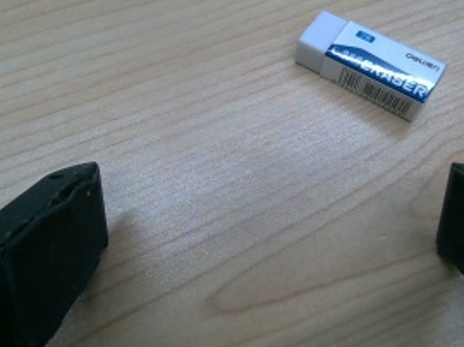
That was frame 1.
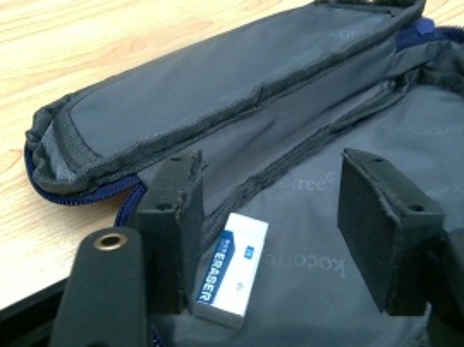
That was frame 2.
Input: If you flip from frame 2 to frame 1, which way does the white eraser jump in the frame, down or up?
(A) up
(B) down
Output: (A)
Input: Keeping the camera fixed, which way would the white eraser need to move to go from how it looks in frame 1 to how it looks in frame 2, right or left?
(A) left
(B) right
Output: (A)
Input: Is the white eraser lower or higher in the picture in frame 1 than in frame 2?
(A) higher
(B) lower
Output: (A)
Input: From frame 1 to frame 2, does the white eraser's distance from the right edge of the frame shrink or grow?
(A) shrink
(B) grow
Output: (B)
